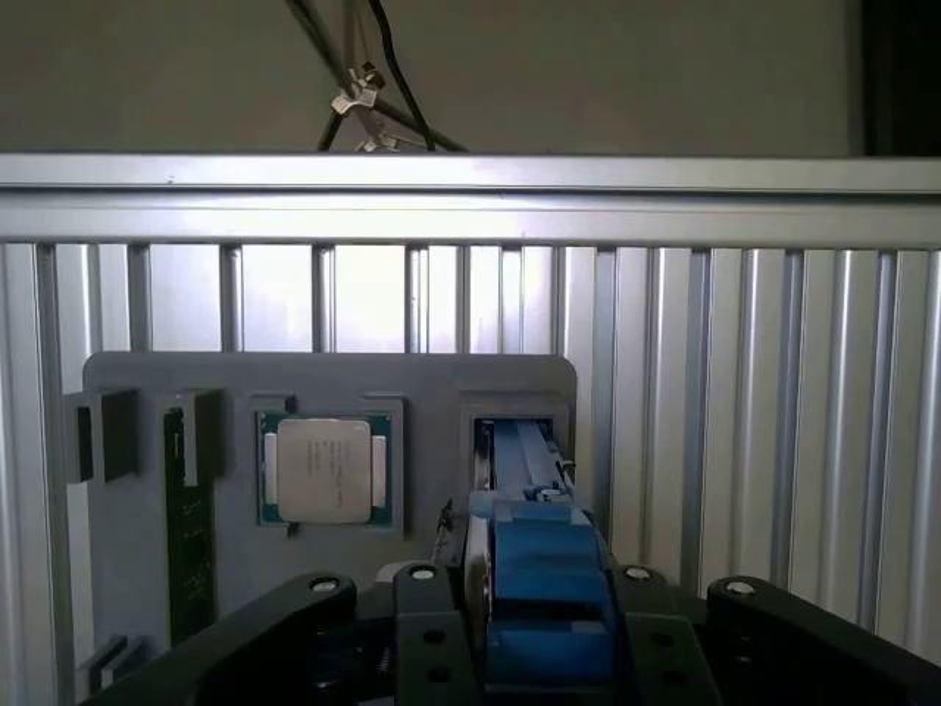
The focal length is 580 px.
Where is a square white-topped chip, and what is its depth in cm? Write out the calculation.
Location: (325, 455)
Edge pixels: (324, 419), (324, 522)
Apparent size = 522 - 419 = 103 px
Actual size ≈ 4.2 cm
Distance from the camera = focal length × actual size / apparent size = 580 × 4.2 / 103 = 23.7 cm
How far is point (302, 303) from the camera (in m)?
0.24
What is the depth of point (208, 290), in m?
0.24
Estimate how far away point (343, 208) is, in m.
0.24
